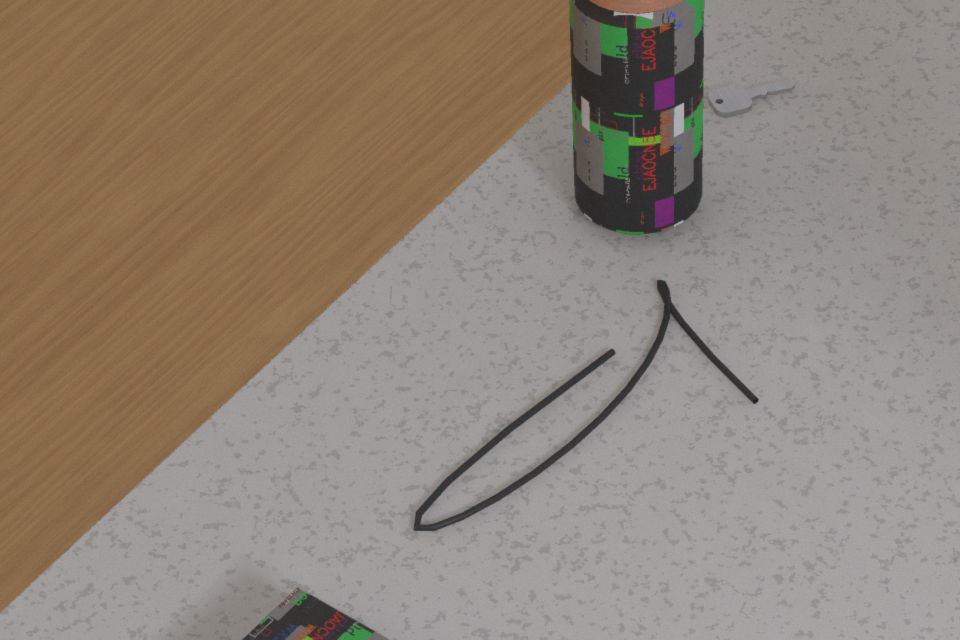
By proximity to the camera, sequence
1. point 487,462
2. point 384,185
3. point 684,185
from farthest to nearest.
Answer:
1. point 384,185
2. point 684,185
3. point 487,462

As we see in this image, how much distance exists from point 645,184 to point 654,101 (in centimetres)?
5.0

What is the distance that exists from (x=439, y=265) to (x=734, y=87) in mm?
193

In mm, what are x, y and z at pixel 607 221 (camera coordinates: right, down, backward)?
(61, -47, -1469)

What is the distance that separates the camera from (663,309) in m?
1.438

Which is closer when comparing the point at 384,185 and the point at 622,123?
the point at 622,123

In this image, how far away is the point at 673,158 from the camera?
1442mm

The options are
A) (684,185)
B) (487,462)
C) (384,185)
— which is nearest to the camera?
(487,462)

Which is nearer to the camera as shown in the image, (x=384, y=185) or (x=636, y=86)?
(x=636, y=86)

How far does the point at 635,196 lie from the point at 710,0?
19.7 cm

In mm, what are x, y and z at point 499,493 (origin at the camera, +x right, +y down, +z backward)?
(9, 76, -1352)

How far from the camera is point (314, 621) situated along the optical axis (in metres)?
1.270

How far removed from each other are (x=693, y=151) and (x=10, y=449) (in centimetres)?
128.6

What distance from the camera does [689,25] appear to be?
54.95 inches

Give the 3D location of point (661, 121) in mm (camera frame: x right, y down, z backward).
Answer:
(84, -92, -1423)

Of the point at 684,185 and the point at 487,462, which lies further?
the point at 684,185

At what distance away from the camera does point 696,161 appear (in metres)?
1.458

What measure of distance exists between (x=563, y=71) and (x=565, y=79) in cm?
1.3

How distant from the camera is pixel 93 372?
2684 millimetres

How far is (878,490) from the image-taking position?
1.348 meters

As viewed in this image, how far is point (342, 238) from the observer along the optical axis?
279.9 centimetres

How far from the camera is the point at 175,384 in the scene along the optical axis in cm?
266.9

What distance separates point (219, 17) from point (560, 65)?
35.0cm
